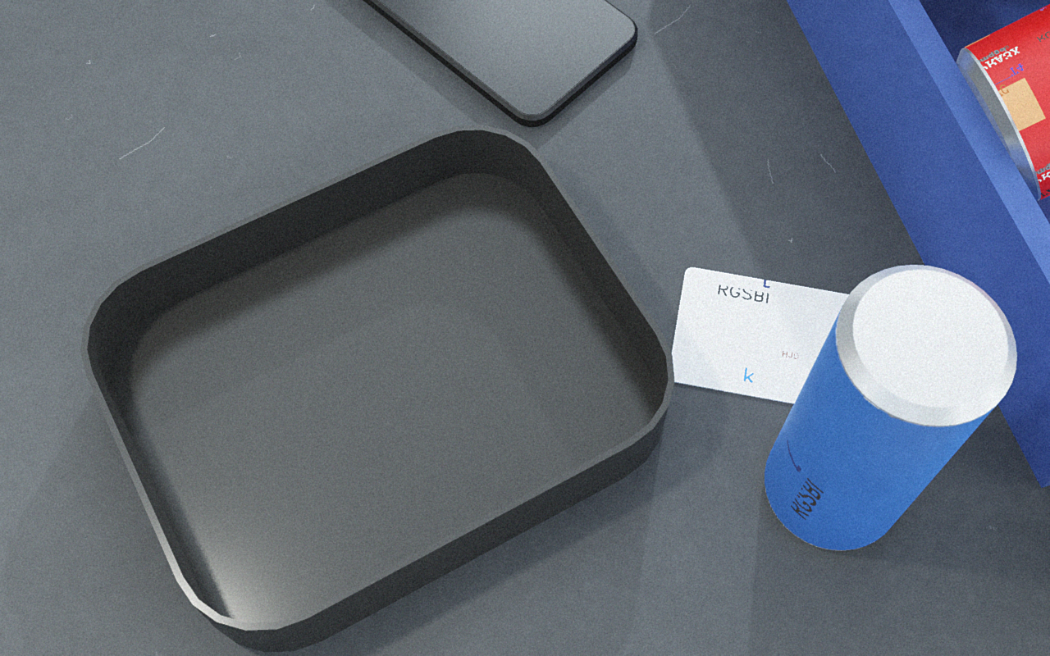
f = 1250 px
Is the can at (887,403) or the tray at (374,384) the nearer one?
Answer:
Of the can at (887,403) and the tray at (374,384), nearest the camera position is the can.
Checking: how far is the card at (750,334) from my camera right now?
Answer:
The card at (750,334) sits 0.516 m from the camera.
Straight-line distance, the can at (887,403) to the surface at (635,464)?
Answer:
The distance separating the can at (887,403) and the surface at (635,464) is roughly 0.142 m.
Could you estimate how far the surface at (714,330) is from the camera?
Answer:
Seen from the camera, the surface at (714,330) lies at a depth of 0.516 m.
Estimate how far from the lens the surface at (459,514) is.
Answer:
In camera coordinates, the surface at (459,514) has a depth of 0.479 m.
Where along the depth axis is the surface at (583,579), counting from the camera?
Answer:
From where the picture was taken, the surface at (583,579) is about 0.471 m away.
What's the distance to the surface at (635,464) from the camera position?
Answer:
The surface at (635,464) is at a depth of 0.484 m.
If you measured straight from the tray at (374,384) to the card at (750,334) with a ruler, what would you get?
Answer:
The tray at (374,384) and the card at (750,334) are 0.155 m apart.
